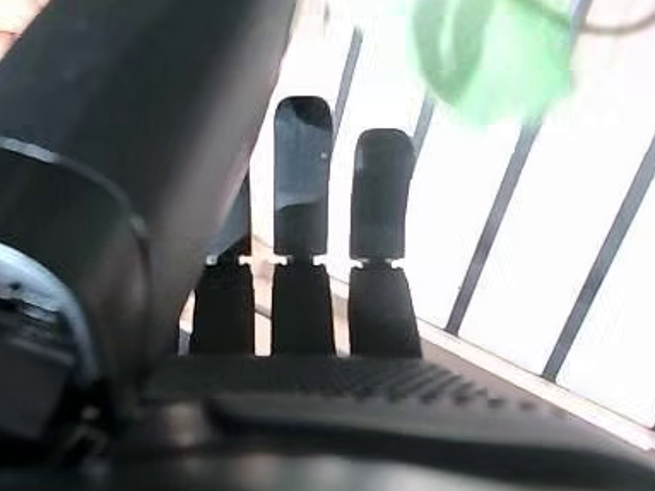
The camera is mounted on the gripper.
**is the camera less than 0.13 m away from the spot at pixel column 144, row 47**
Yep.

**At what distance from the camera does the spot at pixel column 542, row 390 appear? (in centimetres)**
Close to 41.7 cm.

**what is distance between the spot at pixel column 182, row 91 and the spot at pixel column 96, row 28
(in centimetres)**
My estimate is 1.2 cm.

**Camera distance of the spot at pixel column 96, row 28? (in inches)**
Looks like 2.2 in.

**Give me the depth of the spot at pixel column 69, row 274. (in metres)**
Depth: 0.048 m.

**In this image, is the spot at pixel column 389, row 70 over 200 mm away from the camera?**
Yep.

